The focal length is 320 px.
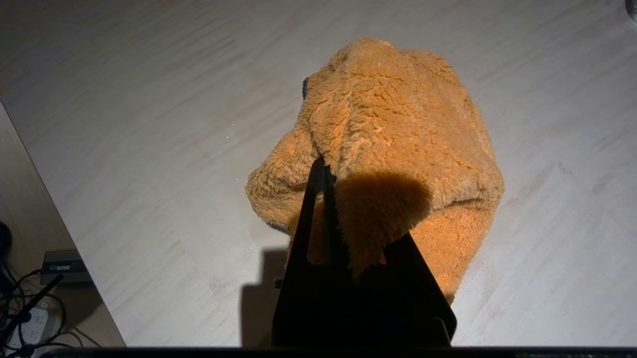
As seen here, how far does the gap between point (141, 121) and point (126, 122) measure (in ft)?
0.045

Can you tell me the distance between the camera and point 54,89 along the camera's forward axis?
29.5 cm

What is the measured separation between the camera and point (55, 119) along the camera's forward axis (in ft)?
0.936

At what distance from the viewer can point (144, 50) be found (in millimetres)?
300

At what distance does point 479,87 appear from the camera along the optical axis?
0.871 feet

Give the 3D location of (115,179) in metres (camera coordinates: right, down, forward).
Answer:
(-0.169, 0.000, 0.264)

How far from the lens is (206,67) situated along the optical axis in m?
0.288

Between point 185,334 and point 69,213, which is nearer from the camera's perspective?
point 185,334

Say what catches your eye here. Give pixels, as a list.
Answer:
- cloth [398,124]

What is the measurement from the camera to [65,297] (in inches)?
37.91

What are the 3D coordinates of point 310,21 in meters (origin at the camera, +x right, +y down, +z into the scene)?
(-0.010, -0.145, 0.295)

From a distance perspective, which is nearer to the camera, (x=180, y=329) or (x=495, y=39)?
(x=180, y=329)

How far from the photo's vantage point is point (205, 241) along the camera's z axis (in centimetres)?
24.3

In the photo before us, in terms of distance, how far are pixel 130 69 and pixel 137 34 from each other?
0.128ft

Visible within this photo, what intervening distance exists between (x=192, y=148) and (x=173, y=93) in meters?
0.058

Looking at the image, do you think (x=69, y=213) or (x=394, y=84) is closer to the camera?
(x=394, y=84)

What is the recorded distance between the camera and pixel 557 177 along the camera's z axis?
0.787 ft

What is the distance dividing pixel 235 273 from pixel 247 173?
0.252 ft
